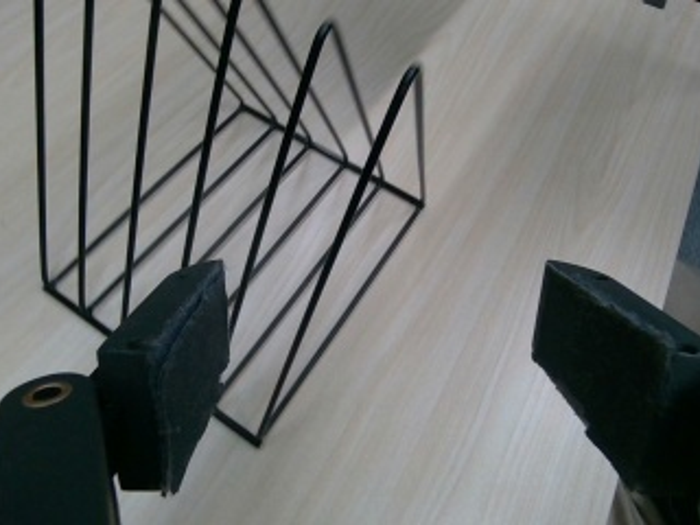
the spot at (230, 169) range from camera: 33.8cm
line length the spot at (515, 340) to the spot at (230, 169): 22.4cm
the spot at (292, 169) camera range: 34.5cm
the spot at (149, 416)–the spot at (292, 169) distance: 29.2cm
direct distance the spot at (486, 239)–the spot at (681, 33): 33.7cm
